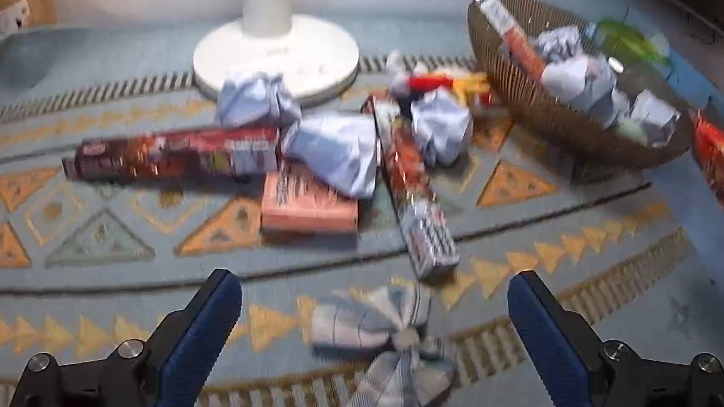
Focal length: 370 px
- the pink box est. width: 1.4 in.
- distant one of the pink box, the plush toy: The plush toy.
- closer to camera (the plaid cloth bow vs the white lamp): The plaid cloth bow.
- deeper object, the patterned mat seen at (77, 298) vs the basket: The basket.
